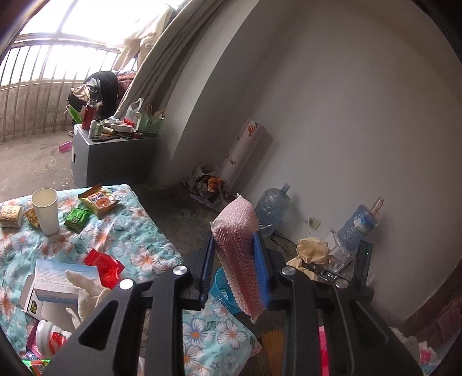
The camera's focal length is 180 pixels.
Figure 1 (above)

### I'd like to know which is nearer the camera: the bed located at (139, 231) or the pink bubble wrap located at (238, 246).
The pink bubble wrap.

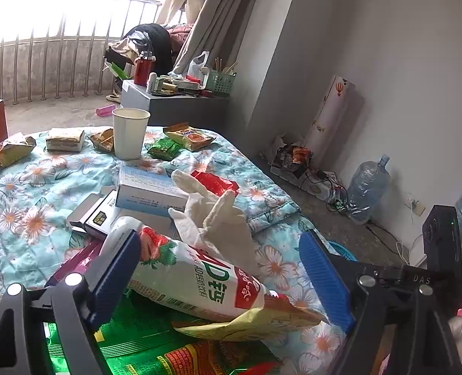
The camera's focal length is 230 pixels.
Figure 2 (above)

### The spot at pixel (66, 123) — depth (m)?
1.29 meters.

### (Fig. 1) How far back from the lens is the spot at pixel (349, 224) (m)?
1.28 meters.

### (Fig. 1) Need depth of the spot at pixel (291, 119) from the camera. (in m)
1.43 meters.

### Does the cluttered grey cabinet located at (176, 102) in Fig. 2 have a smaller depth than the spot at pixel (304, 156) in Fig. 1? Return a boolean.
True

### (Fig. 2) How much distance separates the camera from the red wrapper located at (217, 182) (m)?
0.38 meters.

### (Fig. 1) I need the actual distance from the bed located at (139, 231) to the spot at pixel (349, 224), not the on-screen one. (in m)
1.55 meters.

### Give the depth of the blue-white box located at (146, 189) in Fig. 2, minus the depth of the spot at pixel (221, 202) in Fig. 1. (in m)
-1.25 meters.

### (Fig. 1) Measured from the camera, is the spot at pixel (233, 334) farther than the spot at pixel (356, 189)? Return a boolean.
False

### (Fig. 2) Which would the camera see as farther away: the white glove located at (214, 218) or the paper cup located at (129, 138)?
The paper cup.

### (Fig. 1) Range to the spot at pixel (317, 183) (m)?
1.48 meters.

